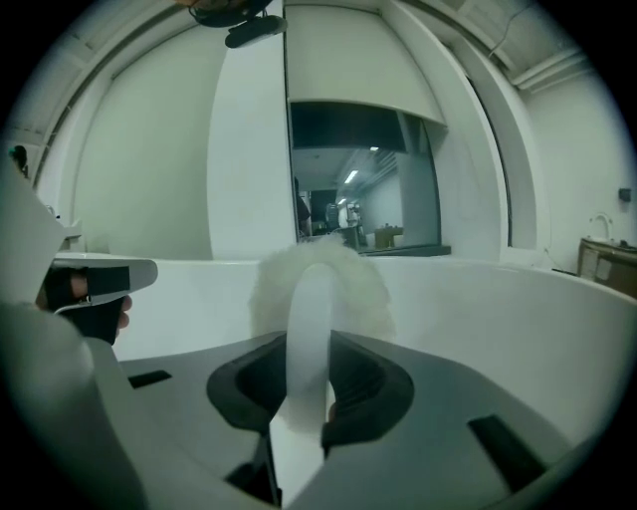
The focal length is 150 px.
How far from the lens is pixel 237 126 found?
35.4 cm

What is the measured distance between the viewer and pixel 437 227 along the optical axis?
732mm
